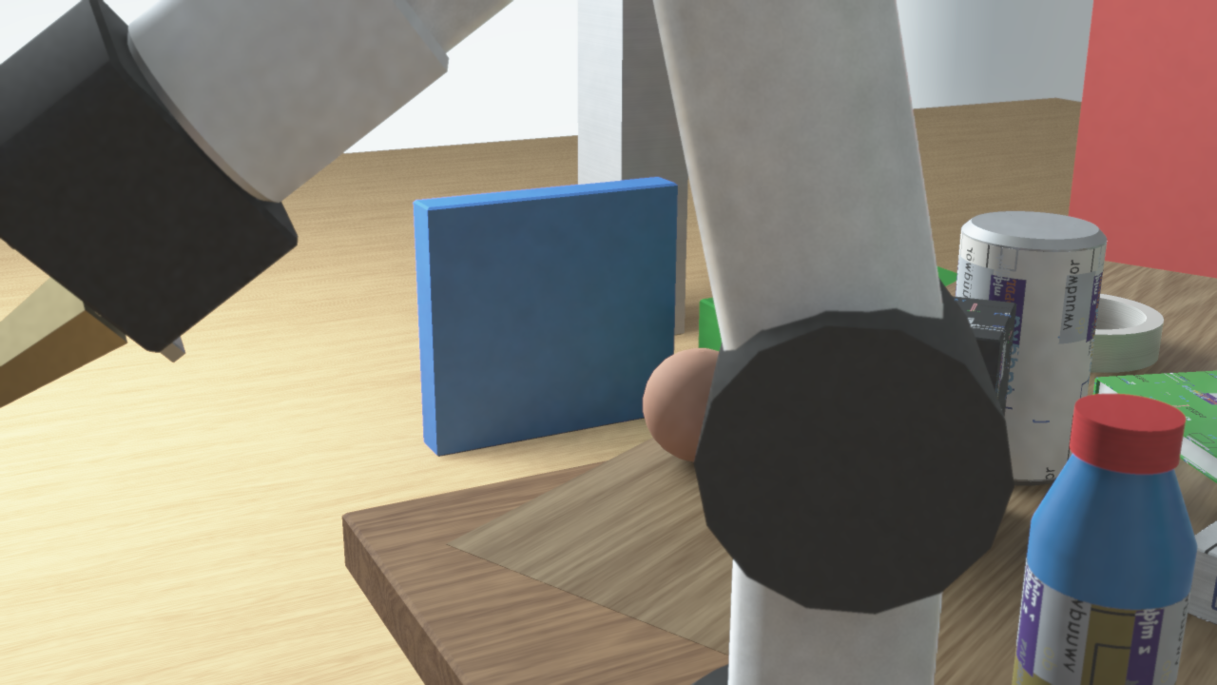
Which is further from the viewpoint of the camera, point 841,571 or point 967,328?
point 967,328

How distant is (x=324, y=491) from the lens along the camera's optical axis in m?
2.10

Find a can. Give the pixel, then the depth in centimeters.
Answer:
[1045,323], 60.2 centimeters

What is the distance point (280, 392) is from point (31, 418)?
1.452 feet

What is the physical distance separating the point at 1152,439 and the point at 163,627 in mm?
1560

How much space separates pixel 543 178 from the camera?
14.919 feet

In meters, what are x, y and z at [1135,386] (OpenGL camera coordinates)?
(0.293, -0.025, -0.726)

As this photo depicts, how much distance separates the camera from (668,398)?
2.068 feet

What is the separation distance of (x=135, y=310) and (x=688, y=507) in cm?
29.1

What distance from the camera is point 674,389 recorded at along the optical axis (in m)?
0.63

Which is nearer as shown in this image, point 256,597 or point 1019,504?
point 1019,504

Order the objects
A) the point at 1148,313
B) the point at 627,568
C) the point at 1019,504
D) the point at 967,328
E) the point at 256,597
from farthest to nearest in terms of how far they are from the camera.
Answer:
the point at 256,597, the point at 1148,313, the point at 1019,504, the point at 627,568, the point at 967,328

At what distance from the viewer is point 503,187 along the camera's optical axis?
438.9 centimetres

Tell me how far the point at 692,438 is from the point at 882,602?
1.016 feet

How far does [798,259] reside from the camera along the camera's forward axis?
1.019ft

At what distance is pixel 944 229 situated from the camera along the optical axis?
12.602 feet

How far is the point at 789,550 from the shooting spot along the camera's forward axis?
0.32m

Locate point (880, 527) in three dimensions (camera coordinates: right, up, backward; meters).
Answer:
(0.066, -0.045, -0.315)
